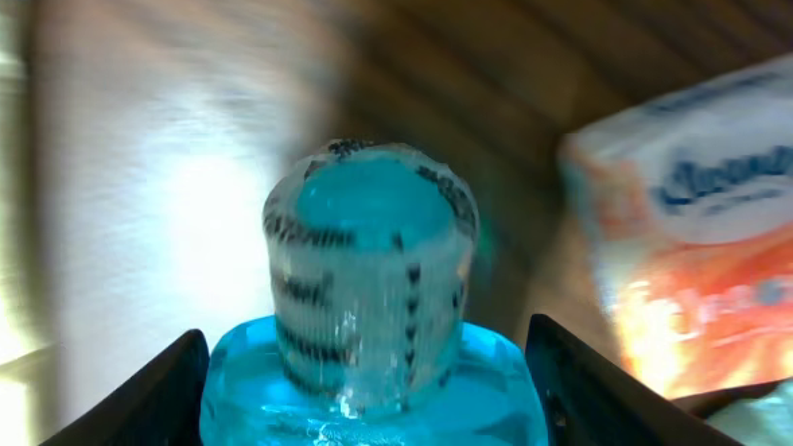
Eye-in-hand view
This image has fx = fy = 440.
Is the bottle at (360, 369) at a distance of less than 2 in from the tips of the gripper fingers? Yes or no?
yes
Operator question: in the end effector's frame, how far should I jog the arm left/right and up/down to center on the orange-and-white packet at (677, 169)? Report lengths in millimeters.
65 mm right; 41 mm up
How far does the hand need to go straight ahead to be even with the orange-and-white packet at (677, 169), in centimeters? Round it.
1 cm
